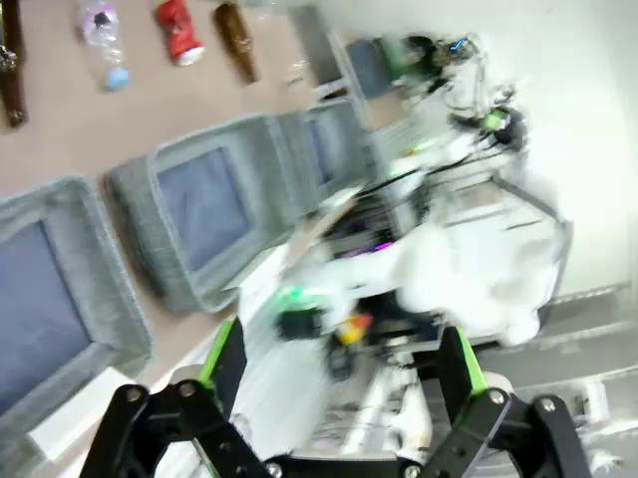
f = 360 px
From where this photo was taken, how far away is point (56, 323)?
From the viewpoint of this photo, point (56, 323) is 332 millimetres away.

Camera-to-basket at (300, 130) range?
The estimated depth of the basket at (300, 130) from the camera is 684 millimetres.

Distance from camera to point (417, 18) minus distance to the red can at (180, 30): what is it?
The range offset of point (417, 18) beyond the red can at (180, 30) is 2702 millimetres.

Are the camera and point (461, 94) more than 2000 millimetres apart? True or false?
true

